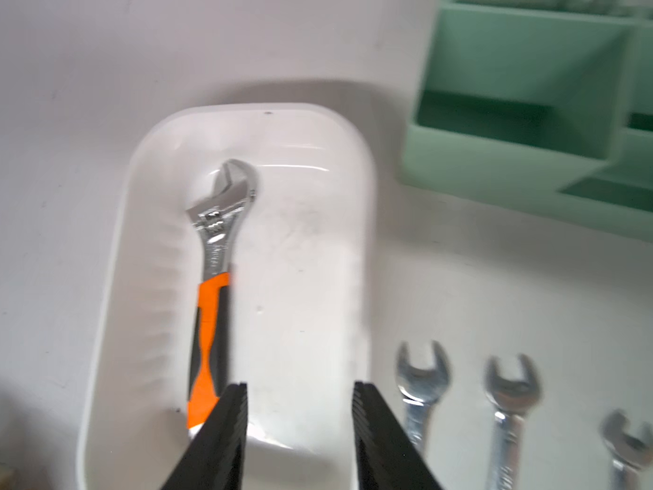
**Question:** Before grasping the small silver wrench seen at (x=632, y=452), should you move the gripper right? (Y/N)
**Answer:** Y.

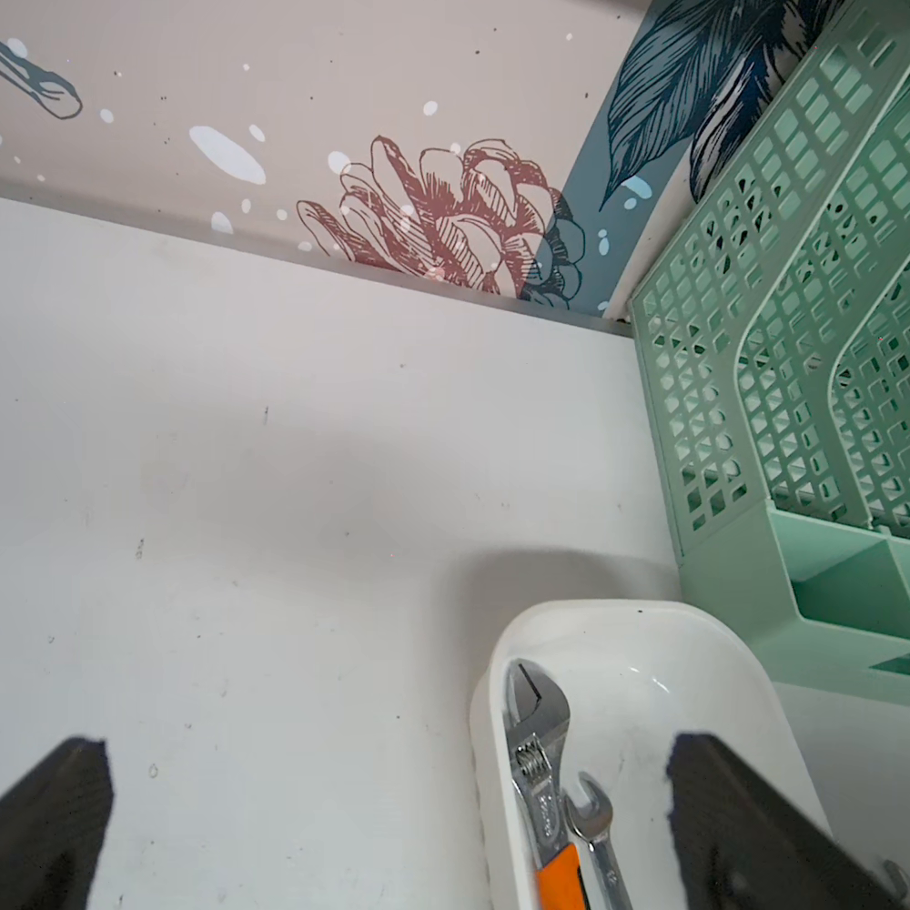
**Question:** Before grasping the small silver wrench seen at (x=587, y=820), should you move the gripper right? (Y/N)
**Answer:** Y.

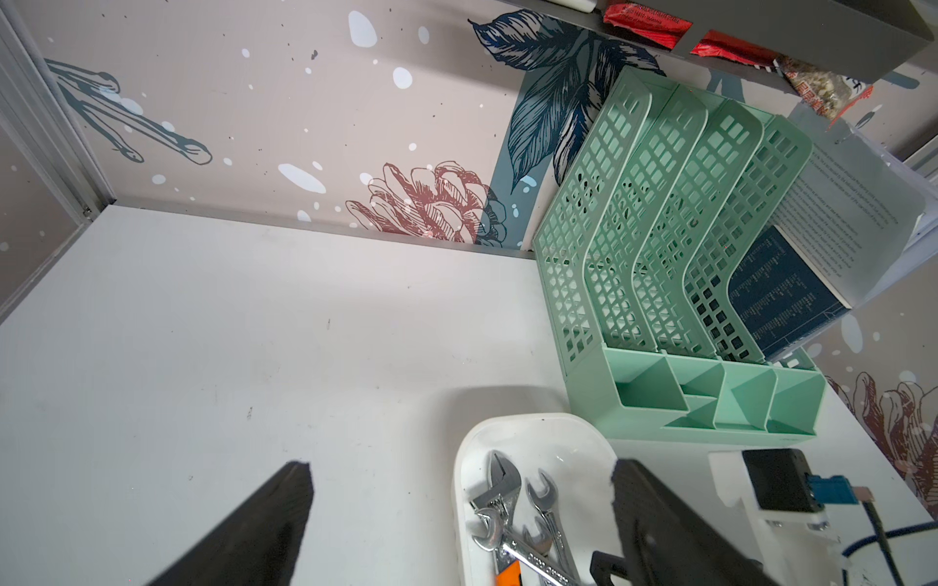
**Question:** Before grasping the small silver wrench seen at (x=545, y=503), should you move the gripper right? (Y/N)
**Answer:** Y.

